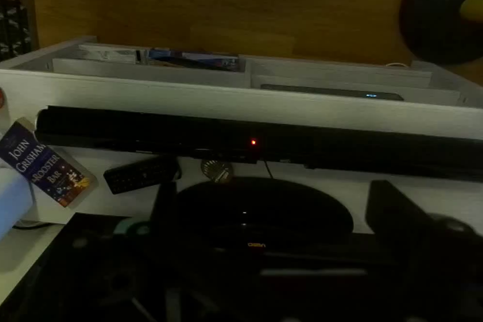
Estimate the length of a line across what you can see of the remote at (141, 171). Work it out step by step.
Actual size ≈ 6.0 cm
Endpoints: (139, 160), (145, 187)
Apparent size = √((145 - 139)² + (187 - 160)²) = 28 px
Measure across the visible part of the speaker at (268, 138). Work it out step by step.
Actual size ≈ 6.7 cm
Endpoints: (266, 160), (270, 123)
Apparent size = √((270 - 266)² + (160 - 123)²) = 37 px
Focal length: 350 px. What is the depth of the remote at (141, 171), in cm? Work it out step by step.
Depth = focal length · actual size / apparent size = 350 · 6.0 / 28 = 75.0 cm
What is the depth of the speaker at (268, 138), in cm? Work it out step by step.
Depth = focal length · actual size / apparent size = 350 · 6.7 / 37 = 63.4 cm
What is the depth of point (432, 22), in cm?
109.2
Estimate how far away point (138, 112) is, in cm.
65.2
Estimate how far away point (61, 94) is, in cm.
69.3
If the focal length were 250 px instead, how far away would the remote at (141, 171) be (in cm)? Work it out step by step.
Depth = focal length · actual size / apparent size = 250 · 6.0 / 28 = 53.6 cm
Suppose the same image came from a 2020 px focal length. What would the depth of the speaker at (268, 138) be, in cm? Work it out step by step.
Depth = focal length · actual size / apparent size = 2020 · 6.7 / 37 = 365.8 cm
